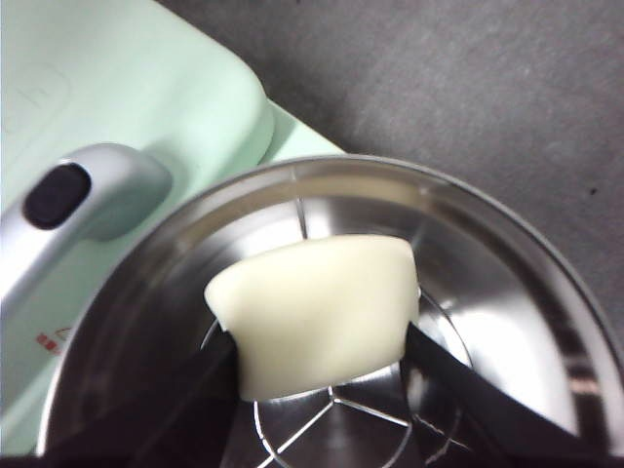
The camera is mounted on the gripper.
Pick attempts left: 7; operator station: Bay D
If you measured from the camera, would the small steamer seen at [507, 293] or the point at [76, 144] be closer? Answer in a sentence. From the camera's viewpoint, the closer of the small steamer seen at [507, 293] and the point at [76, 144] is the small steamer seen at [507, 293].
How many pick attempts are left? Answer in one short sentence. There are 7 pick attempts left.
How much distance lies between the smooth loaf-shaped bun seen at [312, 307] and the small steamer seen at [507, 293], point to point? Answer in a sentence. The distance from the smooth loaf-shaped bun seen at [312, 307] to the small steamer seen at [507, 293] is 5.7 cm.
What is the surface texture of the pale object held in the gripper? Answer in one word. Smooth
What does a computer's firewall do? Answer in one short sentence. A firewall monitors network traffic and blocks connections that are not allowed.
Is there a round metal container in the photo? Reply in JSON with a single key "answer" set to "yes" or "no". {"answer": "yes"}
Of the smooth loaf-shaped bun seen at [312, 307] and the point at [473, 68], which has the smaller depth? Answer in a sentence. In this photo, of the smooth loaf-shaped bun seen at [312, 307] and the point at [473, 68], the one closer to the camera is the smooth loaf-shaped bun seen at [312, 307].
What's the camera depth reading for the point at [186, 357]? Answer in a sentence. By my estimate, the point at [186, 357] is 15.1 cm from the camera.
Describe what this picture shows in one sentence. A dark gripper holds a pale, bun-like object over a shiny round metal bowl with a wire rack inside, next to a mint-green object with a silver handle.
